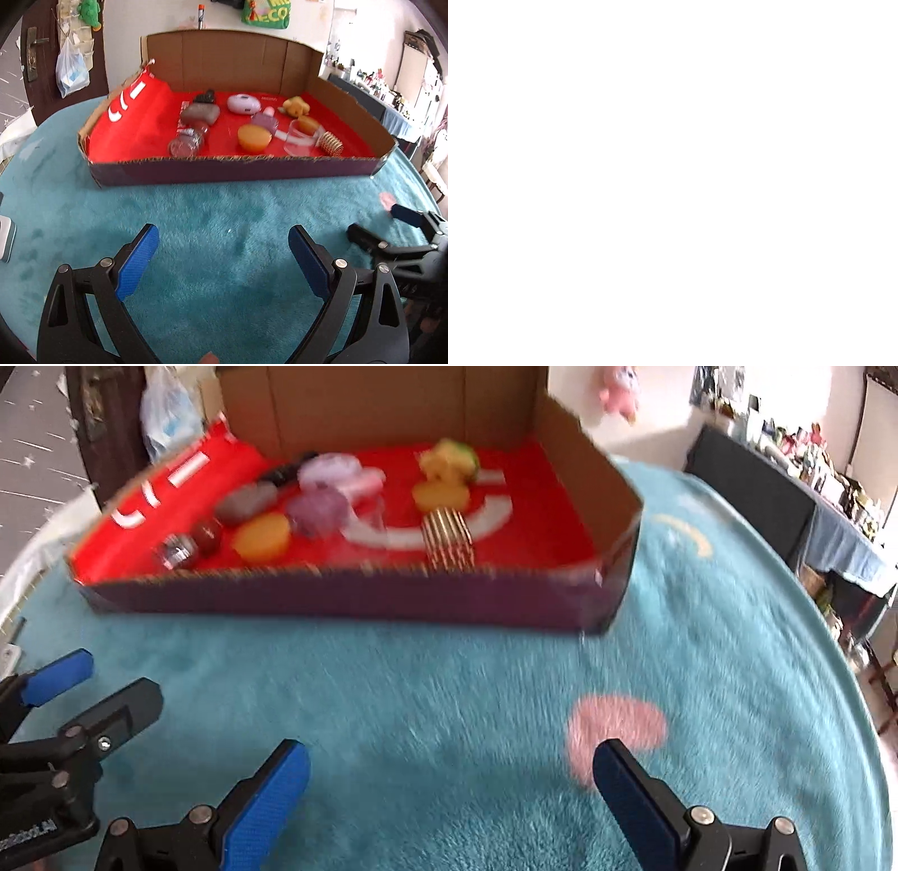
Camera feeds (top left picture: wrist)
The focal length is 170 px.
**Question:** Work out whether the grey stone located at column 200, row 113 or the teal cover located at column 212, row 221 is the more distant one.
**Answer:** The grey stone.

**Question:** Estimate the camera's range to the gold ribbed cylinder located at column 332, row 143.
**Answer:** Approximately 19.3 cm.

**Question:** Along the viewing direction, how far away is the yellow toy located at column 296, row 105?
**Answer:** Approximately 25.5 cm.

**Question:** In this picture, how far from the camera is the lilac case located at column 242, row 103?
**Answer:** Approximately 24.1 cm.

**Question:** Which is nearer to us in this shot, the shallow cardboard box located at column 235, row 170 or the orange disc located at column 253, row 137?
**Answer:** The shallow cardboard box.

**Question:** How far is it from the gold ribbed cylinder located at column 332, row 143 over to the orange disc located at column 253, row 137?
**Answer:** Approximately 11.1 cm.

